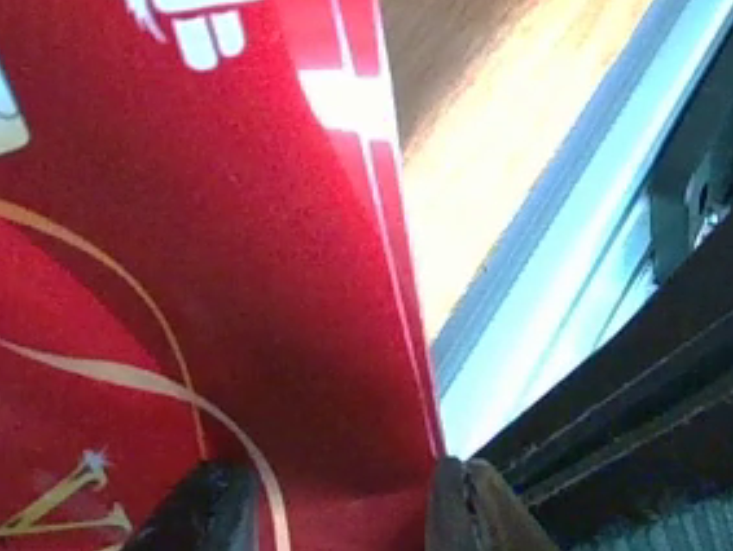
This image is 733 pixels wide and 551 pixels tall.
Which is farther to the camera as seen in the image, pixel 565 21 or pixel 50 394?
pixel 565 21

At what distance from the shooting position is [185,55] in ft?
0.23

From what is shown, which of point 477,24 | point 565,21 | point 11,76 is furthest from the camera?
point 565,21

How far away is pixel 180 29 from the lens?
0.226ft

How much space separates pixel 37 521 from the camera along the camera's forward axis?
93 millimetres

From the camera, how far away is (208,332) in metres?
0.09

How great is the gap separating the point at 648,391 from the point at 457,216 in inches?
2.90

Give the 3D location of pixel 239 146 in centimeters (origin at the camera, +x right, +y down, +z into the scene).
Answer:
(-1.0, -1.0, 7.5)

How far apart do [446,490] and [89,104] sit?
4.5cm

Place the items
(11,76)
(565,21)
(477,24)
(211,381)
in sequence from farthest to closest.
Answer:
(565,21) → (477,24) → (211,381) → (11,76)

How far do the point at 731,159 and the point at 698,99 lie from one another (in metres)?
0.02

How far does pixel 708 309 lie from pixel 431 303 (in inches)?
3.06

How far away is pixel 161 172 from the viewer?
0.07m

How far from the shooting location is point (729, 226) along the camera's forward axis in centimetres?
10.7

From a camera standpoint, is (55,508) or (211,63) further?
(55,508)

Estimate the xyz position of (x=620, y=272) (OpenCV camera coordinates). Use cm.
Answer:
(6.4, -0.1, 26.1)

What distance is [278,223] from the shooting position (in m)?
0.08

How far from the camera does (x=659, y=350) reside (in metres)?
0.10

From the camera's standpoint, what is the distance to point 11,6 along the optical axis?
6.4 centimetres

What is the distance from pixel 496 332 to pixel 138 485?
0.440 ft

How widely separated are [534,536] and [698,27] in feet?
0.65

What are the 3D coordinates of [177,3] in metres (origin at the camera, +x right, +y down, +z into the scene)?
(-0.013, -0.019, 0.068)
